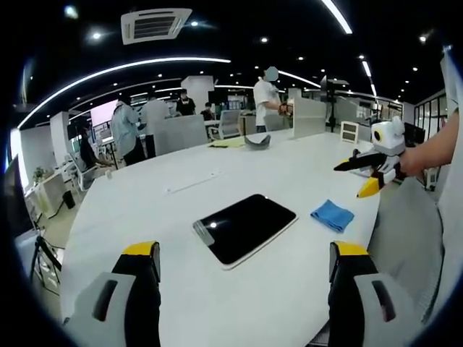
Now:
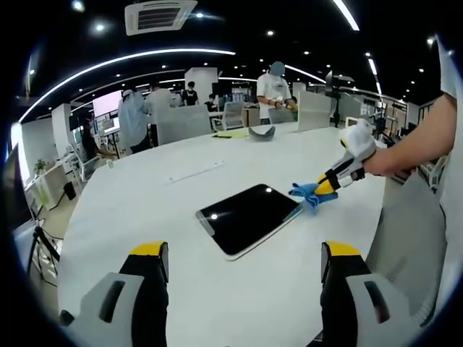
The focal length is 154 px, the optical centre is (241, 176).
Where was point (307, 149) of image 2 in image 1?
[303, 156]
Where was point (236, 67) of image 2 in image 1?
[231, 75]
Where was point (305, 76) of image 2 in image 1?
[300, 82]
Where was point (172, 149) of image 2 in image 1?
[169, 159]
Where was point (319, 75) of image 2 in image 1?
[314, 80]
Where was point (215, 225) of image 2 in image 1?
[215, 233]
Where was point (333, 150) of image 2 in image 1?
[329, 156]
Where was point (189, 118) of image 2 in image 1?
[185, 128]
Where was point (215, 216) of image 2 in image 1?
[215, 224]
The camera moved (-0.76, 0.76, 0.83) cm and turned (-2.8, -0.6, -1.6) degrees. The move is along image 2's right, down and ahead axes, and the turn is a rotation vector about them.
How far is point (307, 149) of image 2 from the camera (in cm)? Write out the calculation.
In image 1: (303, 156)
Lens distortion: too large to triangulate
Estimated depth ≈ 79.2 cm
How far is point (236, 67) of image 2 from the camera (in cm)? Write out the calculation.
In image 1: (231, 75)
Lens distortion: too large to triangulate
Estimated depth ≈ 504.2 cm
